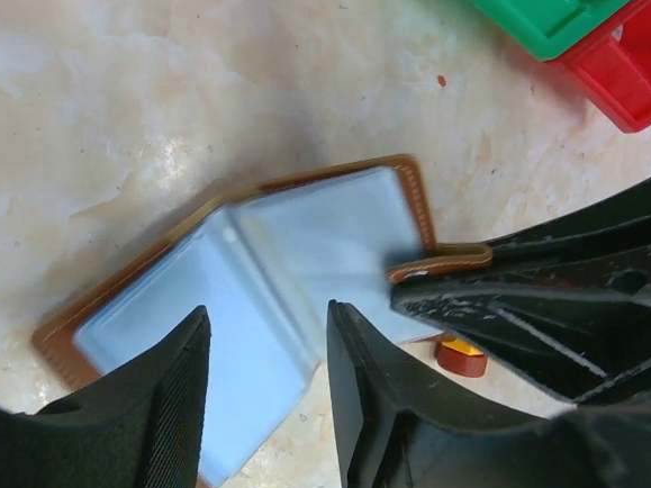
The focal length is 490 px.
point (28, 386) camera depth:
157 mm
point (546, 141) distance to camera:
338 mm
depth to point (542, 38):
252 mm
